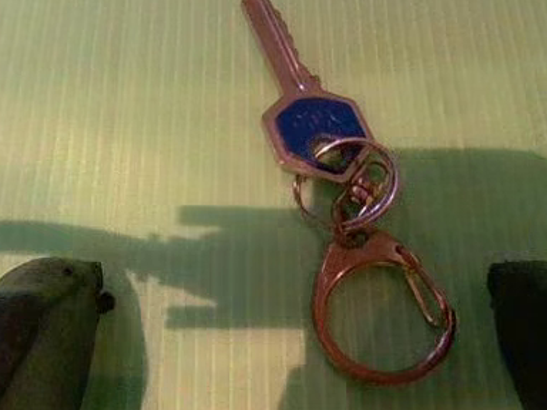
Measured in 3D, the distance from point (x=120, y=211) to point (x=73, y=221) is 0.4 inches.
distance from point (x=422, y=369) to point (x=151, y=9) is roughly 3.8 inches
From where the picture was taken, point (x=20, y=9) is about 5.2 inches away.
